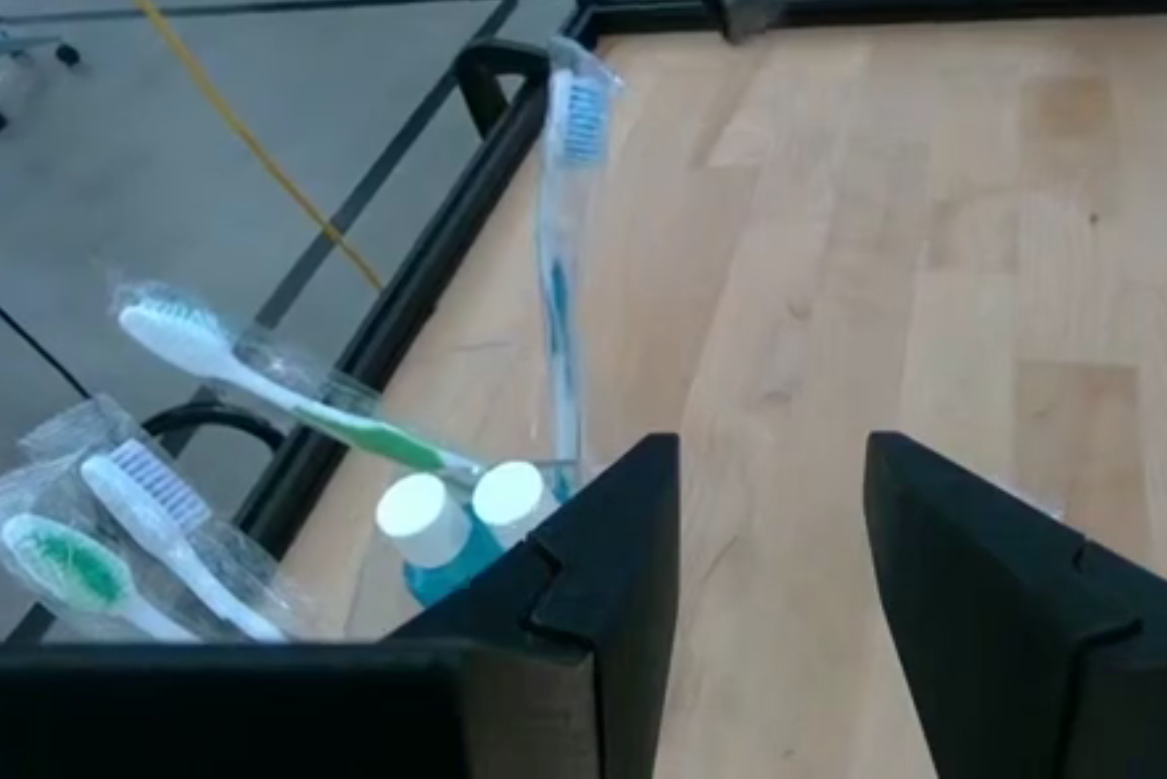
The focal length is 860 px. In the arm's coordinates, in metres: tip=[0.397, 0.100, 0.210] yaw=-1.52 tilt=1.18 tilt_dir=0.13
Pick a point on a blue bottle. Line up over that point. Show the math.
Blue bottle: at (426, 524)
Spot straight below the gripper: below the image
Offset right in the image ≈ -0.109 m
Offset up in the image ≈ 0.073 m
Image right, in the arm's axes = (cos(yaw), sin(yaw)) = (cos(-1.52), sin(-1.52)) = (0.051, -0.999)
Image up, in the arm's axes = (-sin(yaw), cos(yaw)) = (0.999, 0.051)
Move = offset right × image right + offset up × image up = -0.109 × (0.051, -0.999) + 0.073 × (0.999, 0.051) = (0.067, 0.113) m
Goal = tip + move = (0.397, 0.100) + (0.067, 0.113) = (0.464, 0.213) m
Distance to move = √(0.067² + 0.113²) = 0.131 m
Already lined up (within 0.02 m)? 0.131 ≥ 0.02, so no
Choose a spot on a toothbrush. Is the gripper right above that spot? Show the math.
Toothbrush: at (75, 569)
Spot straight below the gripper: below the image
Offset right in the image ≈ -0.164 m
Offset up in the image ≈ 0.033 m
Image right, in the arm's axes = (cos(yaw), sin(yaw)) = (cos(-1.52), sin(-1.52)) = (0.051, -0.999)
Image up, in the arm's axes = (-sin(yaw), cos(yaw)) = (0.999, 0.051)
Move = offset right × image right + offset up × image up = -0.164 × (0.051, -0.999) + 0.033 × (0.999, 0.051) = (0.025, 0.166) m
Goal = tip + move = (0.397, 0.100) + (0.025, 0.166) = (0.422, 0.266) m
Distance to move = √(0.025² + 0.166²) = 0.168 m
Lined up (within 0.02 m)? 0.168 ≥ 0.02, so no
